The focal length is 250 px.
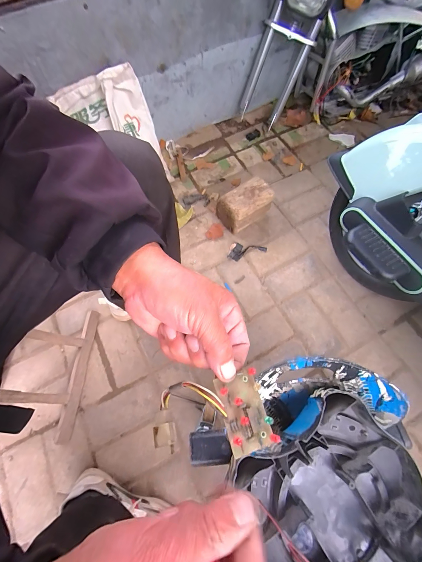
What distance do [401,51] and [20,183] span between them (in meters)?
1.505

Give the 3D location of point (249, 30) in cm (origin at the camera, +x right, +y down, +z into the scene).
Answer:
(13.1, -85.2, 84.1)

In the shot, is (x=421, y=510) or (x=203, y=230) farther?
(x=203, y=230)

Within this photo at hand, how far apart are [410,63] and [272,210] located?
0.832 meters

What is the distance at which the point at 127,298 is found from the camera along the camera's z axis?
0.227 m

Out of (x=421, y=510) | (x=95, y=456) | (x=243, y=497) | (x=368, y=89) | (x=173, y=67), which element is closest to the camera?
(x=243, y=497)

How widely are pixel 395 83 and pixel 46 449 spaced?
176.6 centimetres

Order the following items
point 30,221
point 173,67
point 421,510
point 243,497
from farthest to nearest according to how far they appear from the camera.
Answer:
point 173,67
point 421,510
point 30,221
point 243,497

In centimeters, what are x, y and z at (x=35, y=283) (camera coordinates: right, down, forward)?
(-22.3, 0.4, 31.4)

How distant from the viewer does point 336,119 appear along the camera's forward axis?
3.453 ft

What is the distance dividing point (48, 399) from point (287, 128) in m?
1.259

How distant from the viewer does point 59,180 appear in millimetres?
225

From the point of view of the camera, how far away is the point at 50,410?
0.642 metres

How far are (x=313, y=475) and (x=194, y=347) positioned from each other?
326 mm

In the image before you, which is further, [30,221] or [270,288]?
[270,288]

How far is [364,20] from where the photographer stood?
0.841 meters

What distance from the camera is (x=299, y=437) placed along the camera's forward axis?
34.7cm

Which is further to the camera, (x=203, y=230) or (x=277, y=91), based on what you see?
(x=277, y=91)

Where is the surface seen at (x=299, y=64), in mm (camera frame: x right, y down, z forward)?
(358, -876, 1000)

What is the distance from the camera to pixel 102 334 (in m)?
0.711

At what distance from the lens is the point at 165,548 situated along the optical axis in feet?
0.456

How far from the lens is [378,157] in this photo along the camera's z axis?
2.021 ft

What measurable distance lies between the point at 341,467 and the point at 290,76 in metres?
1.339
